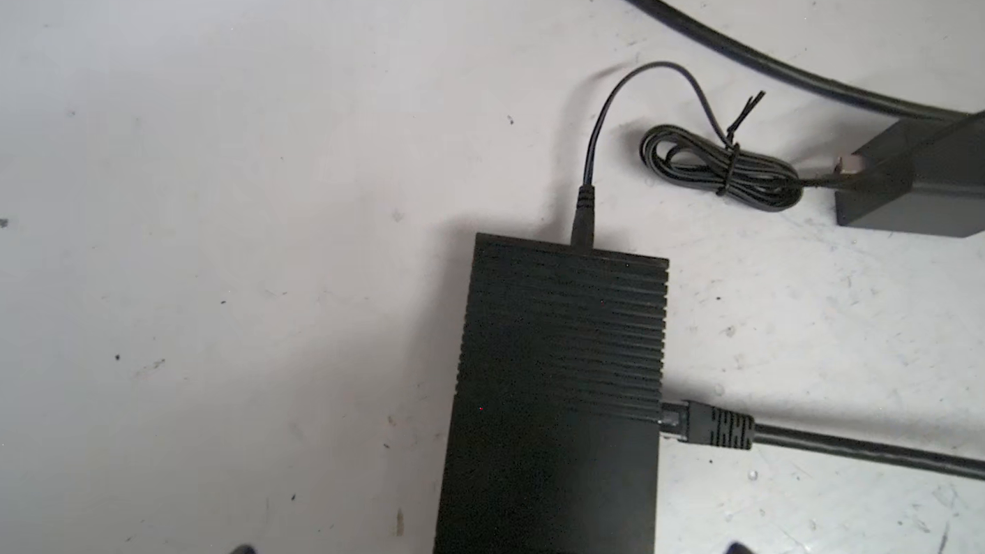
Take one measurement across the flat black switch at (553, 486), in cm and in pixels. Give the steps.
Real size: about 6.4 cm
Edge pixels: (443, 479), (656, 493)
Size in pixels = sqrt((656 - 443)^2 + (493 - 479)^2) = 213 px
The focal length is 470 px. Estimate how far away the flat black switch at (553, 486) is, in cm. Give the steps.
Depth = focal length * real size / size in pixels = 470 * 6.4 / 213 = 14.1 cm
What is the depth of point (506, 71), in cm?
20.2
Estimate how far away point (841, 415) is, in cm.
17.2
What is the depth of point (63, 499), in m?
0.17
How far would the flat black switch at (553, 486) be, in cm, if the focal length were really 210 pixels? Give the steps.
Depth = focal length * real size / size in pixels = 210 * 6.4 / 213 = 6.3 cm
